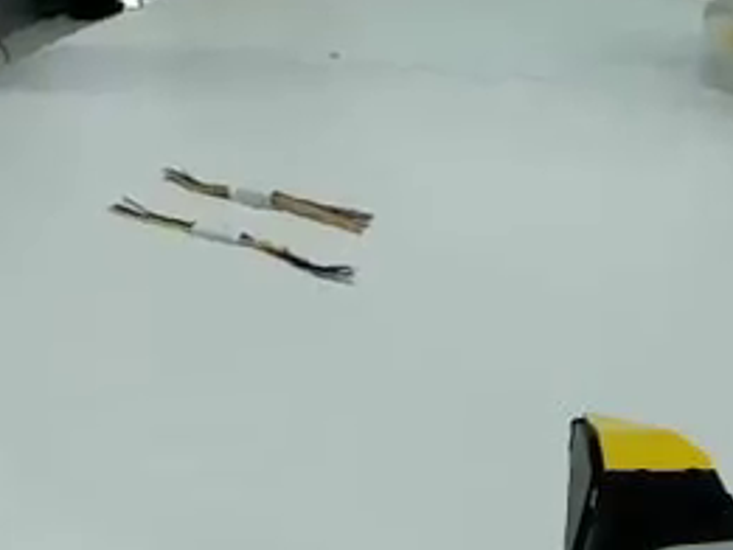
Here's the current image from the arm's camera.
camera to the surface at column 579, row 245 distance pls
About 334 mm.
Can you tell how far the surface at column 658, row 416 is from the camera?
About 233 mm.
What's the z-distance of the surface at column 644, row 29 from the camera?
About 716 mm.
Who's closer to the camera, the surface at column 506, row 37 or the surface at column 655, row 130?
The surface at column 655, row 130.
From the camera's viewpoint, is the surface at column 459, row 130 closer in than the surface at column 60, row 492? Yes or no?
No.
